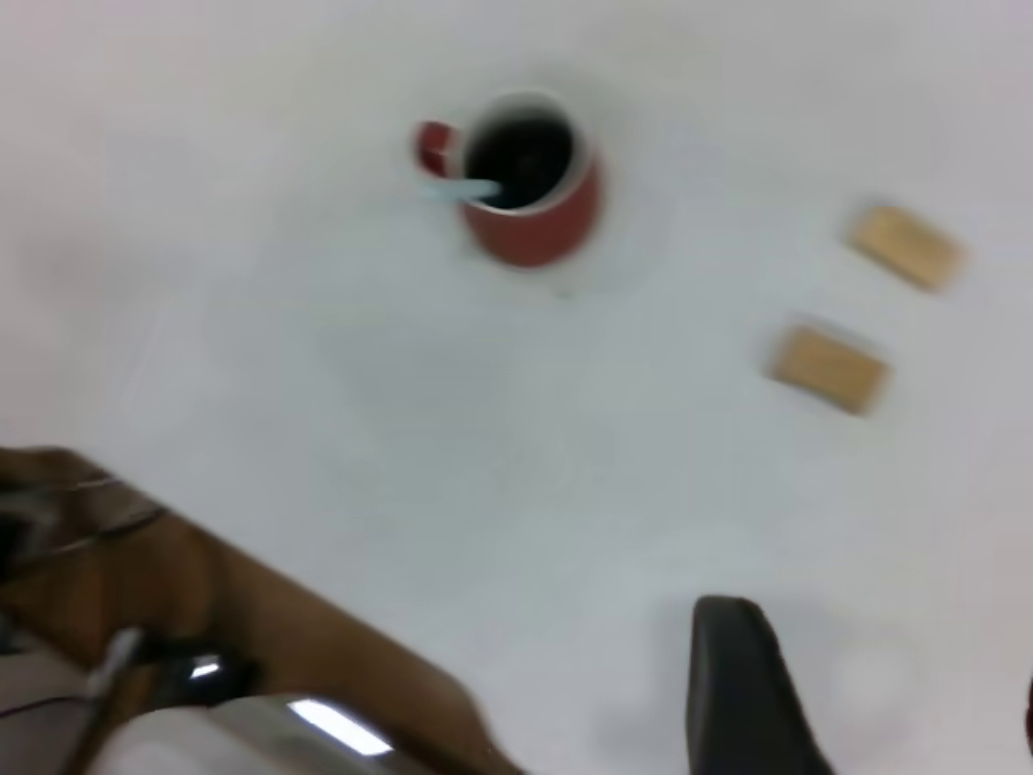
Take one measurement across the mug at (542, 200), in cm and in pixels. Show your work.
Real span: about 10.1 cm
Edge pixels: (479, 116), (577, 246)
Apparent span = sqrt((577 - 479)^2 + (246 - 116)^2) = 163 px
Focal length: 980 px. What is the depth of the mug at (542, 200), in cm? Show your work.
Distance = focal length * real span / apparent span = 980 * 10.1 / 163 = 60.7 cm
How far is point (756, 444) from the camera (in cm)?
60.0
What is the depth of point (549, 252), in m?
0.623
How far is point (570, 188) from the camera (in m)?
0.574
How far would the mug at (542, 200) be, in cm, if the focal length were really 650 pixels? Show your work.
Distance = focal length * real span / apparent span = 650 * 10.1 / 163 = 40.3 cm
